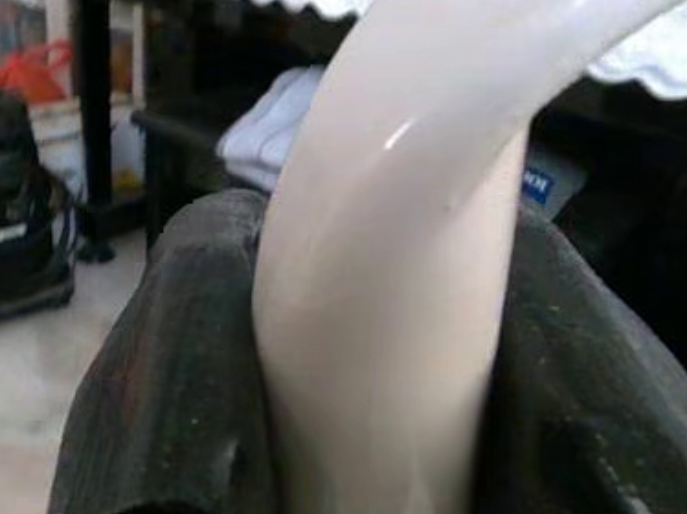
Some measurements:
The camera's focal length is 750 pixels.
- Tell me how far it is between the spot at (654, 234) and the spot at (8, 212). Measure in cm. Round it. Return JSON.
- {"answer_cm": 94}
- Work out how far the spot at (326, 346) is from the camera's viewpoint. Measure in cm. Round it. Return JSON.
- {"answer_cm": 6}
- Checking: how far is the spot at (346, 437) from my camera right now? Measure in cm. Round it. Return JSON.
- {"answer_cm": 6}
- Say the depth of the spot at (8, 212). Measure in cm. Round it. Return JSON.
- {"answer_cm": 116}
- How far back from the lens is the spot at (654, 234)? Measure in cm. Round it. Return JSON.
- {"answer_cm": 91}
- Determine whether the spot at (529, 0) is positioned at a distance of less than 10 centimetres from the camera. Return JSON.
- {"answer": true}
